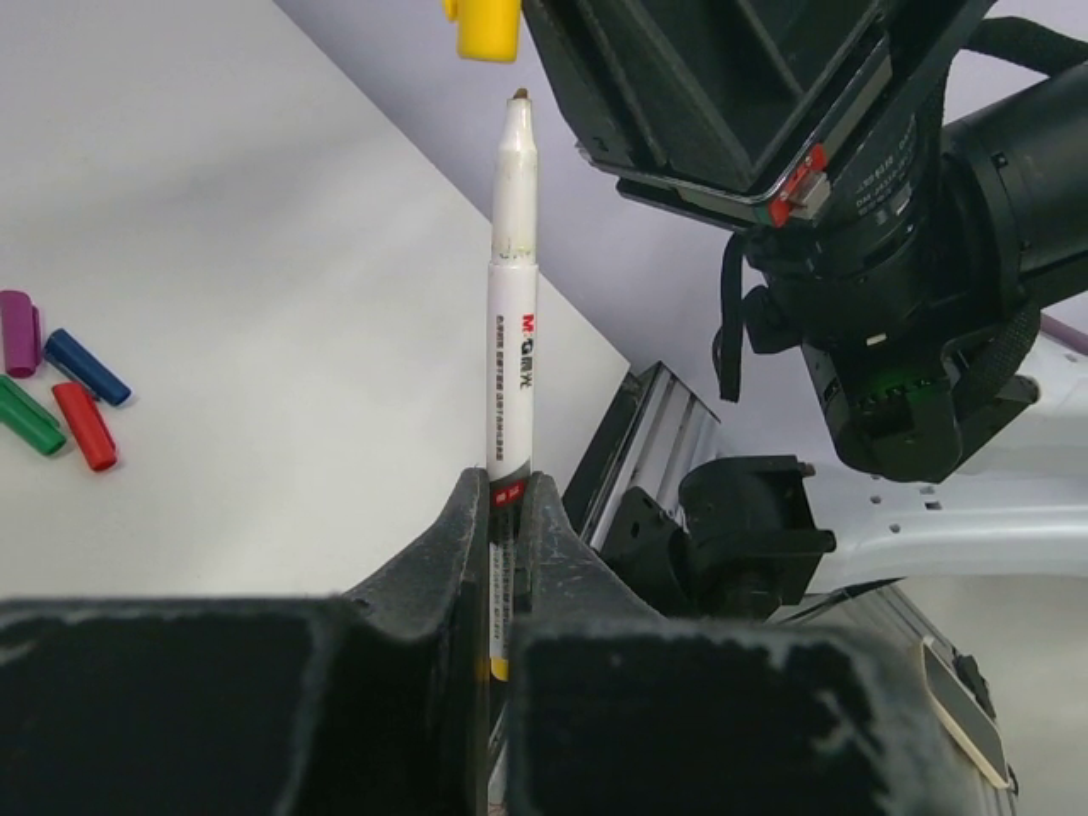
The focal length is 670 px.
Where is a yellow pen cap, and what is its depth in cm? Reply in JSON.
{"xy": [483, 29], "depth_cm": 11.5}
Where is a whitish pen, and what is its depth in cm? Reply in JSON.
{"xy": [512, 289], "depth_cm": 12.3}
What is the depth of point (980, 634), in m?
0.788
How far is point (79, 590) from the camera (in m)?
0.263
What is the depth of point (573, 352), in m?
0.596
